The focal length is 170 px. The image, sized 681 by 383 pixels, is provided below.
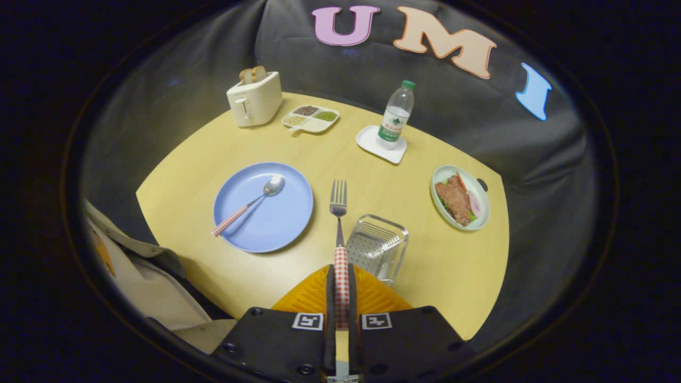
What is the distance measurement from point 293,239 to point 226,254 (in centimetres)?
15.4

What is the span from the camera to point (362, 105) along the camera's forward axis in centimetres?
61.6

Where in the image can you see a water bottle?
(396, 114)

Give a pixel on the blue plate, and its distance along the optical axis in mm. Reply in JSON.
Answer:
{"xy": [282, 223], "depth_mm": 306}

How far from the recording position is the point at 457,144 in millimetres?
551

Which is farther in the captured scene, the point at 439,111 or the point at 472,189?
the point at 439,111

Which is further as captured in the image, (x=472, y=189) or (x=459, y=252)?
(x=472, y=189)

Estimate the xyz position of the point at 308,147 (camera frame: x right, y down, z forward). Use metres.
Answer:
(-0.092, -0.151, 0.423)

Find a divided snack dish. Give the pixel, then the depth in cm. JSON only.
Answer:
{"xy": [310, 118], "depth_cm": 47.0}

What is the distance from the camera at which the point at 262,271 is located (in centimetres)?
26.4

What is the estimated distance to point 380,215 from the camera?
1.126 ft

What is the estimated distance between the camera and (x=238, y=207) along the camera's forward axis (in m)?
0.31

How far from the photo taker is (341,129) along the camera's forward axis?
47.5 cm

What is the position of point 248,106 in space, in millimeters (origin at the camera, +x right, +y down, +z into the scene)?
(-273, -301, 372)

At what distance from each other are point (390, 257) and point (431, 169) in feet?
0.98

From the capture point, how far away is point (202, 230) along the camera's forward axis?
28.5cm

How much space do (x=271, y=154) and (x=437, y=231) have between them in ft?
1.46

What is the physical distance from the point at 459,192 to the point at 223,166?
60.1cm

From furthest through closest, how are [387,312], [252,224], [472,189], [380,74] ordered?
[380,74] → [472,189] → [252,224] → [387,312]

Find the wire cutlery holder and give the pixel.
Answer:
(376,247)

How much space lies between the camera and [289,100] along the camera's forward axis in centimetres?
56.5

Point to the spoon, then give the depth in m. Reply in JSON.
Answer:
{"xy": [250, 205], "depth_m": 0.304}

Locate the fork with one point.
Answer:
(338,213)
